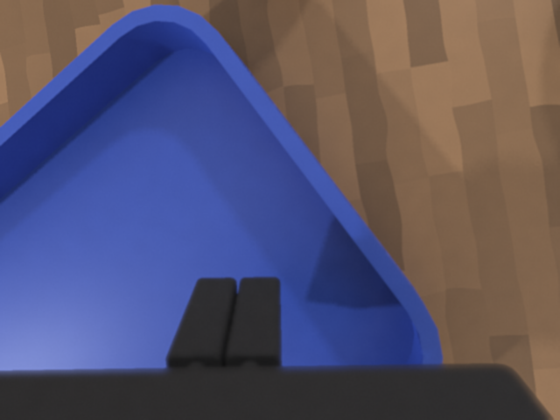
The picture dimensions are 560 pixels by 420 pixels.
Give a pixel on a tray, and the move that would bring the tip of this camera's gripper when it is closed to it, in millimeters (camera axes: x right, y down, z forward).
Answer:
[178,208], offset (-21, -25, 26)

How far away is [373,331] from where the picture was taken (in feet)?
0.38

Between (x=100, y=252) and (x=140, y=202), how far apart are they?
0.02 meters

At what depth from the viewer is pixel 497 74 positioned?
0.11m

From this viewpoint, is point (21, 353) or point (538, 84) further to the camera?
point (21, 353)

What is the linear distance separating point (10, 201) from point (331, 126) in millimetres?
104

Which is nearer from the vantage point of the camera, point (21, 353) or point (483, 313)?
point (483, 313)

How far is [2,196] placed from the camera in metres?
0.14

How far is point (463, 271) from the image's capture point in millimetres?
114

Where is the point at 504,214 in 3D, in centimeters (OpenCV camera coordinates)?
(5.8, 0.1, 11.2)

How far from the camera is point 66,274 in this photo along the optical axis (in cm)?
13.4

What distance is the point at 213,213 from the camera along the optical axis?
12.5 cm

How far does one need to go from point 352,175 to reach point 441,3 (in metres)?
0.05

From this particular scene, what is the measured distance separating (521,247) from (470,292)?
17mm

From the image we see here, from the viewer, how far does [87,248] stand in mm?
133

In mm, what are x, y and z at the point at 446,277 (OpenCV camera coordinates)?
(44, 18, 115)

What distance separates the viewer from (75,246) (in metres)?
0.13

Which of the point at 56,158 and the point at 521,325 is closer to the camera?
the point at 521,325
